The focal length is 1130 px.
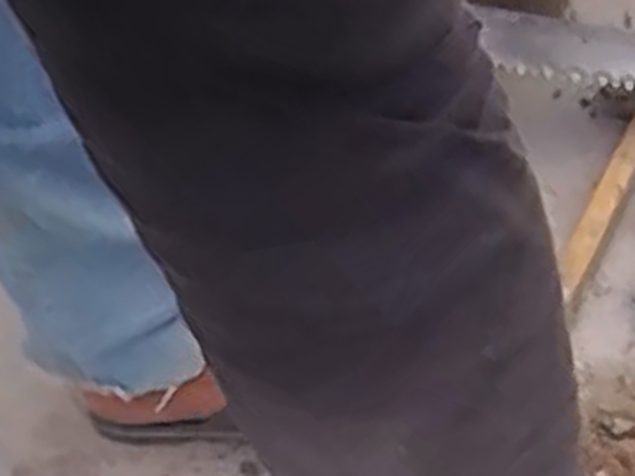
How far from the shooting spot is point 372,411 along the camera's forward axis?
27.6 cm

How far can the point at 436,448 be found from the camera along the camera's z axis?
0.274 meters

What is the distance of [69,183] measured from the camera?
24.66 inches

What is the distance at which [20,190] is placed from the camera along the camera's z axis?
626 mm

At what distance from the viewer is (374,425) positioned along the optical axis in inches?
10.91

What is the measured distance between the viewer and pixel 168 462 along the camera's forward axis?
2.402 ft

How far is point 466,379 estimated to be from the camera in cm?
26.9

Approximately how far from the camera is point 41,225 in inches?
25.18

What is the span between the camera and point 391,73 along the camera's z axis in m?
0.239
